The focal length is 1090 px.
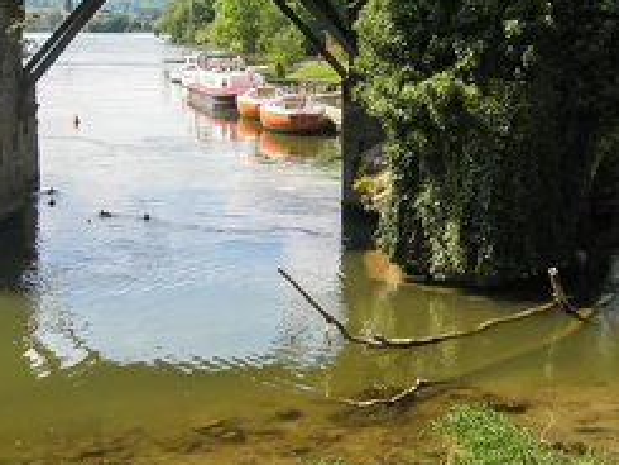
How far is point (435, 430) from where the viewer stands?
36.4 ft

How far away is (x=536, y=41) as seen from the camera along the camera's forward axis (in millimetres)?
16031

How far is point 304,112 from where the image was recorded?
3942 centimetres

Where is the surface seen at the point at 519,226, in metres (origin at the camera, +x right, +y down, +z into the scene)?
(3.20, -0.10, 16.53)

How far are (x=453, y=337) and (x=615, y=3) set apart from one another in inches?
229

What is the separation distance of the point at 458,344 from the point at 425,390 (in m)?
2.04

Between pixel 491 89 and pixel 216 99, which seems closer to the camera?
pixel 491 89

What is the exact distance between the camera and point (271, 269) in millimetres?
19149

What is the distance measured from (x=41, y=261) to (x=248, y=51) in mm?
57365

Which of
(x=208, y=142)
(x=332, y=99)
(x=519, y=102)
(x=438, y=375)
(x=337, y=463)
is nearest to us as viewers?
(x=337, y=463)

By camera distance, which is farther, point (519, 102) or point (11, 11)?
point (11, 11)

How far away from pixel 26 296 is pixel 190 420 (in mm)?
6336

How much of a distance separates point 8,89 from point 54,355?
9462mm

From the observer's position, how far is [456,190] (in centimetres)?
1657

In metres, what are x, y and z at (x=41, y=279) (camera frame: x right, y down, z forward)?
(-4.41, 0.76, 18.35)

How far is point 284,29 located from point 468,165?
5785 centimetres

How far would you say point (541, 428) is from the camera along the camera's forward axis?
11.2 meters

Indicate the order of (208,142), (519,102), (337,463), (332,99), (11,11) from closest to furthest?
1. (337,463)
2. (519,102)
3. (11,11)
4. (208,142)
5. (332,99)

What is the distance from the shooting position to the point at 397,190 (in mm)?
17438

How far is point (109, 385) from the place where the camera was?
43.0 ft

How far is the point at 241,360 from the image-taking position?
13930 millimetres

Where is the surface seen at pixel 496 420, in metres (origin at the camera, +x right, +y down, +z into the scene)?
(1.85, 1.86, 10.82)

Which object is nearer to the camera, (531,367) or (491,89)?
(531,367)
